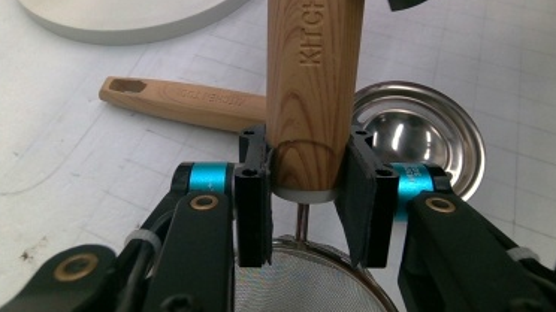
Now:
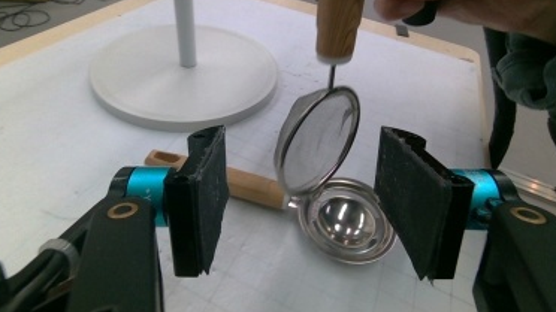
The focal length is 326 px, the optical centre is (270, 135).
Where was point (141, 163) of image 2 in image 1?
[96, 99]
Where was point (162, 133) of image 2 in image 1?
[122, 49]
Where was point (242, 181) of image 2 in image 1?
[240, 109]
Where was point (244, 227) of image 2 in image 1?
hidden
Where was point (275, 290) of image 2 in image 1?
hidden
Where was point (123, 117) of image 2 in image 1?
[64, 33]
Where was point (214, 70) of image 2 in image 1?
out of view
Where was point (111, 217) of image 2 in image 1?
on the gripper
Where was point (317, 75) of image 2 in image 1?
out of view
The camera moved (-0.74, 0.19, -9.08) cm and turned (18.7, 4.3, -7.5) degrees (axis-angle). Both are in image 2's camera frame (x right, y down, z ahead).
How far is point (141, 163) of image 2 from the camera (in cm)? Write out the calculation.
Same point in image 1: (96, 99)
Lens distortion: small
Without the rotation = (96, 99) rotated by (-18.7, -4.3, 7.5) degrees = (61, 182)
Shift in x = 61 - 141 = -80 px
Pixels from centre = 61 - 270 = -209 px
Depth = (focal length × move right - pixels from centre × move ahead) / shift = (326 × (-0.74) - (-209) × (-9.08)) / (-80) = (-241.24 - 1897.72) / (-80) = -2138.96 / (-80) = 26.7 cm
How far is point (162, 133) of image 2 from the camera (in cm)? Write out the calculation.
Same point in image 1: (122, 49)
Lens distortion: small
Without the rotation = (122, 49) rotated by (-18.7, -4.3, 7.5) degrees = (104, 136)
Shift in x = 104 - 162 = -58 px
Pixels from centre = 104 - 270 = -166 px
Depth = (focal length × move right - pixels from centre × move ahead) / shift = (326 × (-0.74) - (-166) × (-9.08)) / (-58) = (-241.24 - 1507.28) / (-58) = -1748.52 / (-58) = 30.1 cm
